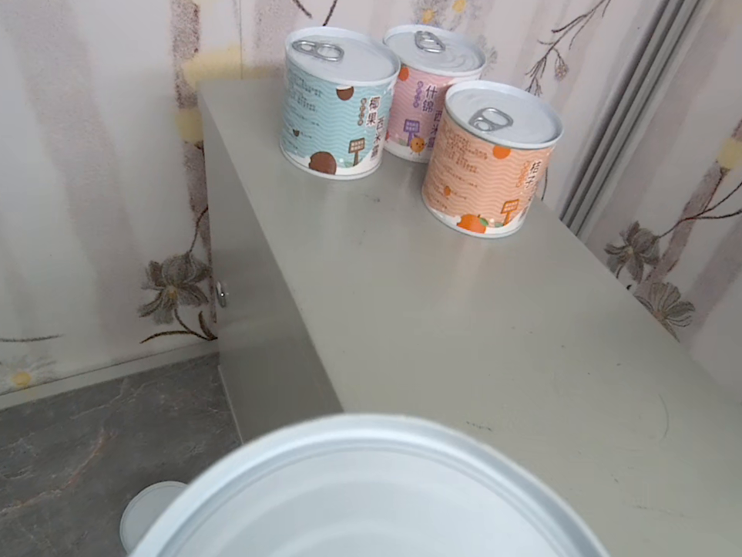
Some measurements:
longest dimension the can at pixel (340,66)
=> Around 9.5 centimeters
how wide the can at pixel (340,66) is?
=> Around 6.5 centimeters
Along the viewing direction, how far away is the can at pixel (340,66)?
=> Around 32.1 centimeters
